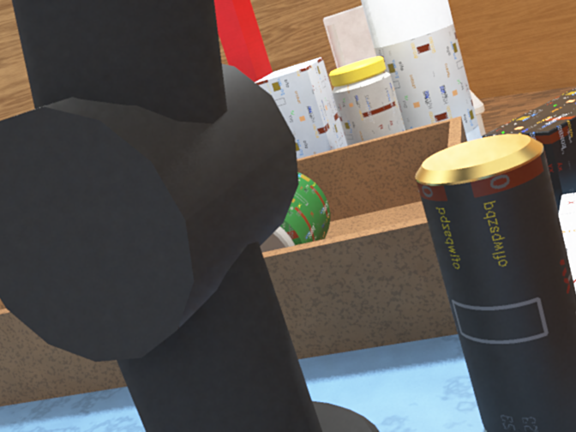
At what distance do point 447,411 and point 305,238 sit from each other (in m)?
0.215

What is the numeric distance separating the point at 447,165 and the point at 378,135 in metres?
0.435

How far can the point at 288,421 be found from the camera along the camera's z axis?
27.1 cm

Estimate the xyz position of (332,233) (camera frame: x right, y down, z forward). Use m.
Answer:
(0.044, 0.018, 0.703)

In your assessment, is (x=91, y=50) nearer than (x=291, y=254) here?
Yes

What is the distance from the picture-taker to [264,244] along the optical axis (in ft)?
1.725

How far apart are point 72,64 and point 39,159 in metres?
0.032

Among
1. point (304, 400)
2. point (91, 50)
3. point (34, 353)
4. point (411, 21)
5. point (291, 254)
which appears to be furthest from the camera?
point (411, 21)

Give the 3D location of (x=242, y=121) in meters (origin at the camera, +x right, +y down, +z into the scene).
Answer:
(-0.017, -0.035, 0.261)

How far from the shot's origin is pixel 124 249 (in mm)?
221

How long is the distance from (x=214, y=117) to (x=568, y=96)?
47.6 centimetres

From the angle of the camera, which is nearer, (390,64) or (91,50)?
(91,50)

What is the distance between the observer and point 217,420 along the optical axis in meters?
0.257

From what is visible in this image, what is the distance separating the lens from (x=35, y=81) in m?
0.234

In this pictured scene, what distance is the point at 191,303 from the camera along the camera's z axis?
22.5 cm

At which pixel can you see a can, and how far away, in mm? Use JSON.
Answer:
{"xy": [510, 285], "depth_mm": 289}

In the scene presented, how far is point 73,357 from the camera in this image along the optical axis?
20.24 inches

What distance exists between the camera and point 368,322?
0.450 m
